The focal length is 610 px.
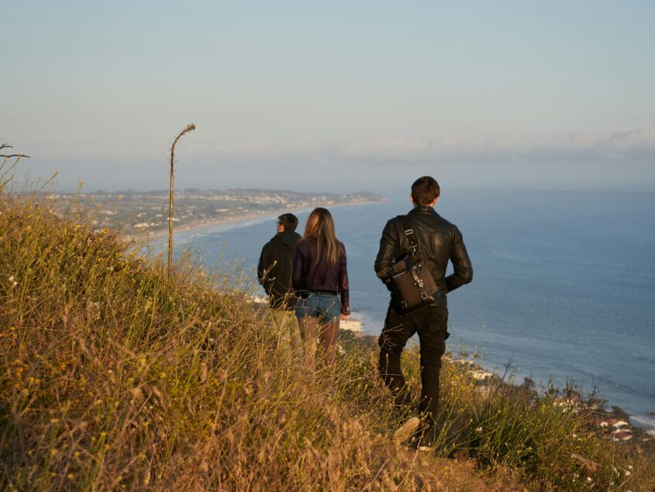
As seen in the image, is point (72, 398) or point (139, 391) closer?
point (139, 391)

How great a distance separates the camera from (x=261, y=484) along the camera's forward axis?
10.7 ft

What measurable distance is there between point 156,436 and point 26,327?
4.41ft

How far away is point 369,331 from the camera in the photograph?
41441 millimetres

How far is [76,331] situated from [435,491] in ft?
7.83

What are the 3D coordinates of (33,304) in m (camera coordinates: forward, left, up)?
(4.45, 2.10, -0.42)

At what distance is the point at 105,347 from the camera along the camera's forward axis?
390 cm

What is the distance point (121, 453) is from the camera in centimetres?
295

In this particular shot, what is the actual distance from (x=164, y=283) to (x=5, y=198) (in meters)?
2.34

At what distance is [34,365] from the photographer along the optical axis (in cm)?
326

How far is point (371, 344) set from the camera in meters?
6.83

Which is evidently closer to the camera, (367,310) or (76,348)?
(76,348)

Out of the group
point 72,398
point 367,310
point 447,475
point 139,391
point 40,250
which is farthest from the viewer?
point 367,310

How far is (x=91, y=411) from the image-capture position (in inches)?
127

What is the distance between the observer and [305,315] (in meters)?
6.52

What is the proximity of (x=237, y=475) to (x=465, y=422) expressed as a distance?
3.43 metres

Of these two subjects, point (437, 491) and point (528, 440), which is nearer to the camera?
point (437, 491)

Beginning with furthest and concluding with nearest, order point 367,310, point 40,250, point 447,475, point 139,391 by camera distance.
point 367,310, point 40,250, point 447,475, point 139,391

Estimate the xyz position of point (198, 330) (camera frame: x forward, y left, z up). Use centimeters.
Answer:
(451, 94, -62)

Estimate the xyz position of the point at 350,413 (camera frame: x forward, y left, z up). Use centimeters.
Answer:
(484, -18, -132)

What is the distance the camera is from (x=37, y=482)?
8.41ft

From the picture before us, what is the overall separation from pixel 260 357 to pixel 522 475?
2.65 metres

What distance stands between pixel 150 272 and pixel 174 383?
2911mm
